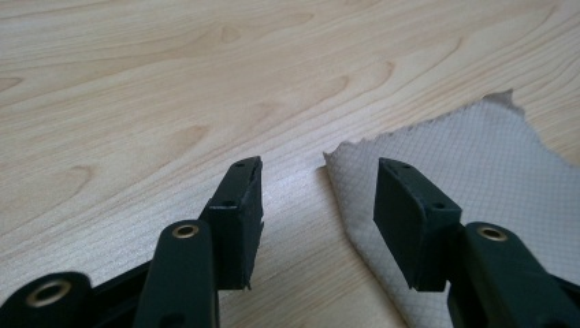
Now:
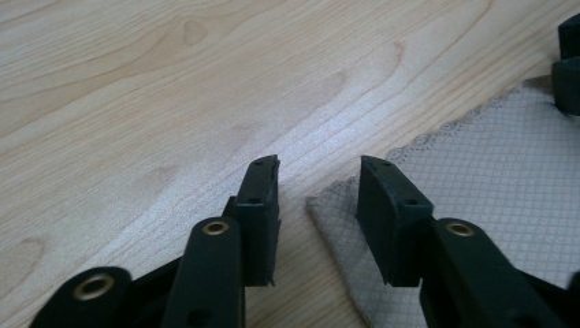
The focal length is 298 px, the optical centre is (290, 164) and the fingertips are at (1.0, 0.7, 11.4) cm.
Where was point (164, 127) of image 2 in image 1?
[201, 97]
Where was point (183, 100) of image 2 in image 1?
[218, 80]
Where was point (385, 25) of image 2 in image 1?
[379, 49]
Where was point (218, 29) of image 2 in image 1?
[249, 34]
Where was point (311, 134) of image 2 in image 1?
[319, 116]
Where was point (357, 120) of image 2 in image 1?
[357, 111]
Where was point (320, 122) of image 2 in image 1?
[328, 108]
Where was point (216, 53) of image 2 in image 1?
[247, 51]
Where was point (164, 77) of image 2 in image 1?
[204, 62]
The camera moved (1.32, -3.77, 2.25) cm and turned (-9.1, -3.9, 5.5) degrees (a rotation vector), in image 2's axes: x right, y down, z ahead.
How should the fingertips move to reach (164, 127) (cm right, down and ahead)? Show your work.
Match in image 1: (201, 97)
Lens distortion: small
Without the rotation = (201, 97) rotated by (9.1, 3.9, -5.5) degrees = (211, 55)
Parallax in y = 55 - 127 = -72 px
Pixels from centre = 55 - 164 = -109 px
Depth = (focal length * move down - pixels from centre * move ahead) / parallax = (298 * (-3.77) - (-109) * 2.25) / (-72) = (-1123.46 - (-245.25)) / (-72) = -878.21 / (-72) = 12.2 cm
Right of the camera = (x - centre x) * depth / focal length = (164 - 290) * 12.2 / 298 = -5.2 cm
Down from the camera = (y - centre y) * depth / focal length = (127 - 164) * 12.2 / 298 = -1.5 cm
Offset = (right, down, depth) - fingertips = (-5.2, -1.5, 12.2) - (1.0, 0.7, 11.4) = (-6.2, -2.2, 0.8) cm
If I closed now, would that point be between the fingertips? no
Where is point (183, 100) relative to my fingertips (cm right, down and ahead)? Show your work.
Match in image 1: (218, 80)
Lens distortion: small
Without the rotation = (218, 80) rotated by (9.1, 3.9, -5.5) degrees = (225, 35)
Parallax in y = 35 - 100 = -65 px
Pixels from centre = 35 - 164 = -129 px
Depth = (focal length * move down - pixels from centre * move ahead) / parallax = (298 * (-3.77) - (-129) * 2.25) / (-65) = (-1123.46 - (-290.25)) / (-65) = -833.21 / (-65) = 12.8 cm
Right of the camera = (x - centre x) * depth / focal length = (183 - 290) * 12.8 / 298 = -4.6 cm
Down from the camera = (y - centre y) * depth / focal length = (100 - 164) * 12.8 / 298 = -2.7 cm
Offset = (right, down, depth) - fingertips = (-4.6, -2.7, 12.8) - (1.0, 0.7, 11.4) = (-5.6, -3.4, 1.4) cm
If I closed now, would that point be between the fingertips? no
